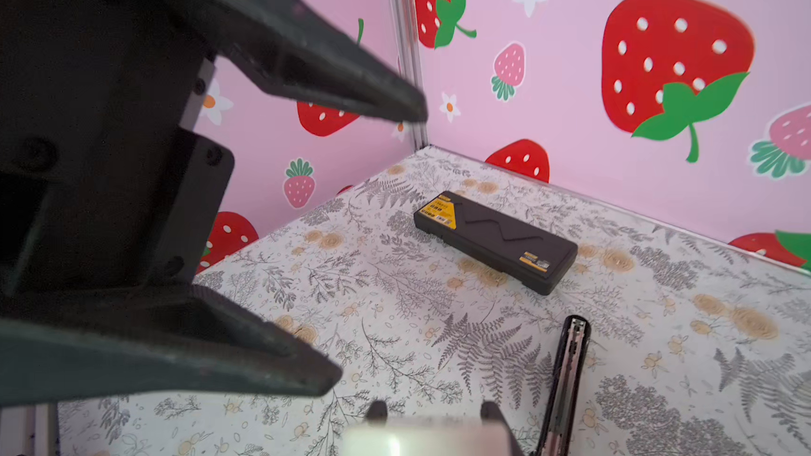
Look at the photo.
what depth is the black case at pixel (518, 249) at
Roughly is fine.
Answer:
Around 443 mm
